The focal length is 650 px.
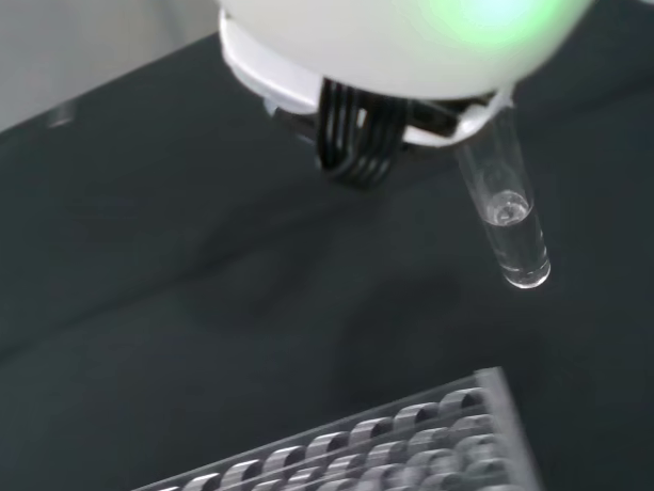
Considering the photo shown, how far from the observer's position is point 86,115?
0.732 meters

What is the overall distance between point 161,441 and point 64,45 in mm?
491

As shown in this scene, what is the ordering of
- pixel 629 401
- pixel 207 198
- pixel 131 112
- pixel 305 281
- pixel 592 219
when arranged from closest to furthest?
pixel 629 401 → pixel 592 219 → pixel 305 281 → pixel 207 198 → pixel 131 112

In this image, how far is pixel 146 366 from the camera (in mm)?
499

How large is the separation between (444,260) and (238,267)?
16.7cm

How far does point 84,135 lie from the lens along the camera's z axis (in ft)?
2.331

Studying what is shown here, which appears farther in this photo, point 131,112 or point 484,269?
point 131,112

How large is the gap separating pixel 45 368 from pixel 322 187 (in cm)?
27.0

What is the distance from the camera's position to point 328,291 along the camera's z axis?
0.486 metres

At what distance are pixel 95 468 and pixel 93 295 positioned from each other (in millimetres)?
157

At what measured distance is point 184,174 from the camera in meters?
0.618

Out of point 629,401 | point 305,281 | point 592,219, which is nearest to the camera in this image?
point 629,401

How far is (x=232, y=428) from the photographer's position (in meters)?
0.444

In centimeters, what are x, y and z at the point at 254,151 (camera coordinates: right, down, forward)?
(-6.8, -8.8, 60.7)

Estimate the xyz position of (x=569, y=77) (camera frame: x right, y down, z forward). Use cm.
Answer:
(19.6, -13.6, 53.4)

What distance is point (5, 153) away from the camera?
2.427 feet

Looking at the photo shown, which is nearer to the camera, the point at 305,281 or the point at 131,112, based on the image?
the point at 305,281

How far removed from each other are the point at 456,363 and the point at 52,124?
0.552m

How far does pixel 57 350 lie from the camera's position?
53.7 cm

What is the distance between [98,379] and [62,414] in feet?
0.117

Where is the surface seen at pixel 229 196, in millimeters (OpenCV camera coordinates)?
(-87, -43, 580)

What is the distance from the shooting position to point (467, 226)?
0.479m

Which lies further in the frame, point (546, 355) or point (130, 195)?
point (130, 195)
